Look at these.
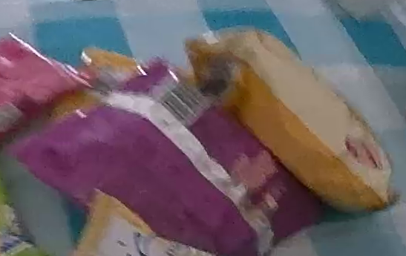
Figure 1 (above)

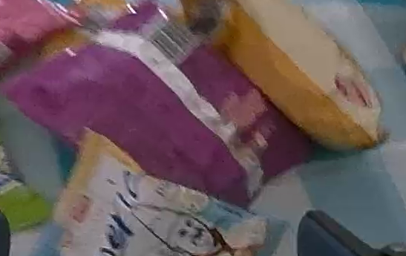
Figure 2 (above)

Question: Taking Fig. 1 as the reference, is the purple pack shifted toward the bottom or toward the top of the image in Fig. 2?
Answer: toward the top

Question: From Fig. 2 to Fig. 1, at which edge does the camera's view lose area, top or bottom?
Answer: bottom

